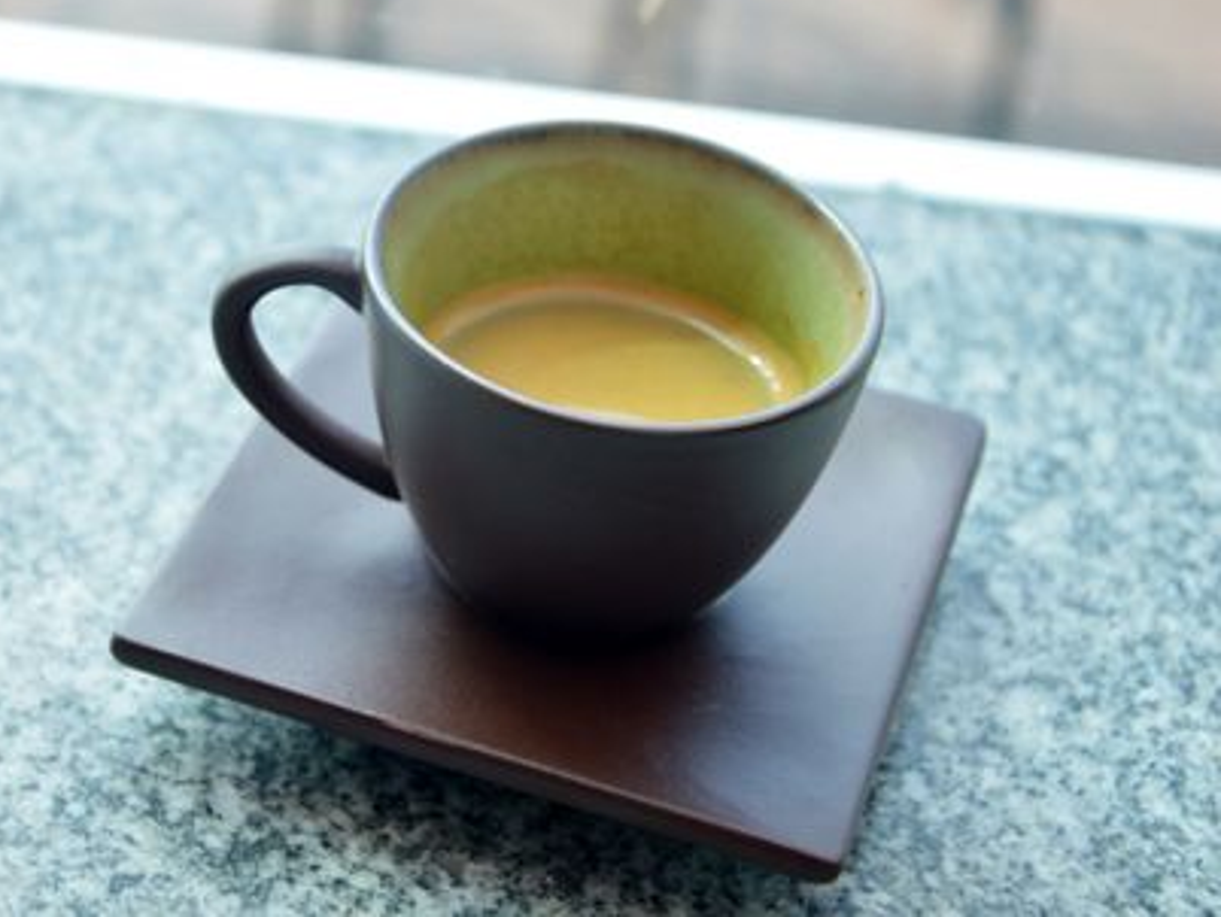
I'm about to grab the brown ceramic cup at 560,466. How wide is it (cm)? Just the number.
8.2

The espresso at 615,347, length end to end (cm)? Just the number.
6.4

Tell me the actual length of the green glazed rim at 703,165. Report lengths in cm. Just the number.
8.3

